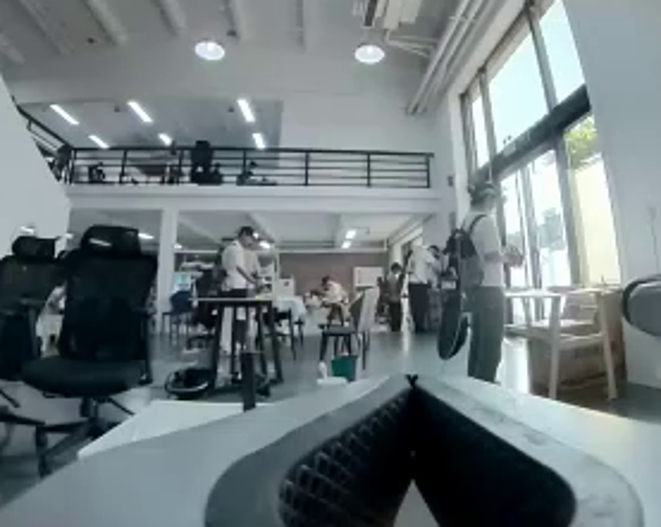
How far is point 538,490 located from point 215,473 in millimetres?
65

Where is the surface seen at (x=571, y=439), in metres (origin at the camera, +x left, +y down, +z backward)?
(-0.051, 0.042, -0.066)

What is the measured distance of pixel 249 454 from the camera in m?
0.078

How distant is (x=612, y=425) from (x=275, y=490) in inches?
2.98

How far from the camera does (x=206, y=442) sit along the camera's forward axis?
0.083 metres

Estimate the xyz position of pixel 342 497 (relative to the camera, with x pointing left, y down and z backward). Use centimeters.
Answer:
(-0.1, 5.9, -8.5)

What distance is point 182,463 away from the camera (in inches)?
2.95

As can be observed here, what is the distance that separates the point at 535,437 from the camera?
0.230ft

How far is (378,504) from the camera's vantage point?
0.313ft

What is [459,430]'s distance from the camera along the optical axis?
89 millimetres

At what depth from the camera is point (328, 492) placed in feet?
0.267

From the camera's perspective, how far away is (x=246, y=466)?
2.92 inches

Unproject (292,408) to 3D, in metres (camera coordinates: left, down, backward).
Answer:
(0.011, 0.039, -0.097)

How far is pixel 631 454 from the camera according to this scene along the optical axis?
0.182 feet
